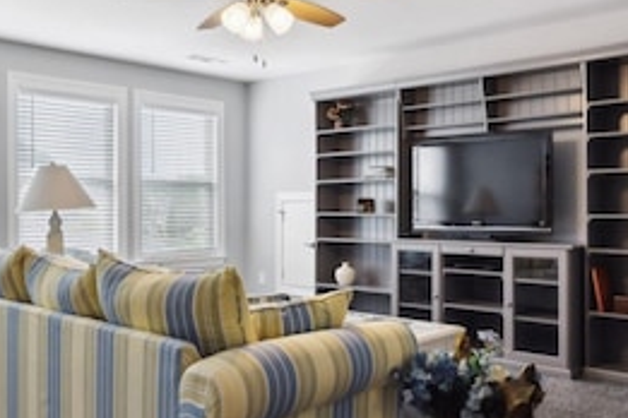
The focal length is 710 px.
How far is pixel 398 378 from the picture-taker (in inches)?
89.7

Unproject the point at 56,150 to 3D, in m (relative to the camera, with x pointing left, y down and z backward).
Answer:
(2.10, -0.48, -5.72)

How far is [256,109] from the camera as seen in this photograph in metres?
7.18

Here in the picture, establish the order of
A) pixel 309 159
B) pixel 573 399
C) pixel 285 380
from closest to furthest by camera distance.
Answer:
pixel 285 380, pixel 573 399, pixel 309 159

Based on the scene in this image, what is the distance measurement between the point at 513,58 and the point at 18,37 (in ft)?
12.2

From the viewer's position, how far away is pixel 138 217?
6.32 meters

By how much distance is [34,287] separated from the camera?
8.55ft

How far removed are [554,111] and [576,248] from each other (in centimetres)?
103

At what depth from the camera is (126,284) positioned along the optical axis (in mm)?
2144

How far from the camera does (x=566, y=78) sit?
196 inches

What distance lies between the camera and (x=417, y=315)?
5528mm

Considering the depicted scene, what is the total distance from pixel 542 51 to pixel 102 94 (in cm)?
357

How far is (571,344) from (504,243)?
2.59 feet

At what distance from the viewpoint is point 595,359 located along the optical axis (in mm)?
4637

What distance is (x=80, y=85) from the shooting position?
5.84 metres

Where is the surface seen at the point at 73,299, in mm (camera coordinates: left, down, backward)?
(812, 304, -2368)

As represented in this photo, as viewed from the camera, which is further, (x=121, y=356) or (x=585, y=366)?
(x=585, y=366)

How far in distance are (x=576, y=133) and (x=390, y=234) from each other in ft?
5.67

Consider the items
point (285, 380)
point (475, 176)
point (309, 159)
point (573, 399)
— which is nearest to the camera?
point (285, 380)

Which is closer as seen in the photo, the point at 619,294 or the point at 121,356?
the point at 121,356

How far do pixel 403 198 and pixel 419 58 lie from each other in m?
1.21

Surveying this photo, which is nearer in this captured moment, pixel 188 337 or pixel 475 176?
pixel 188 337

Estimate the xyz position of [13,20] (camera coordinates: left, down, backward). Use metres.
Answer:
(2.08, -1.30, -4.85)
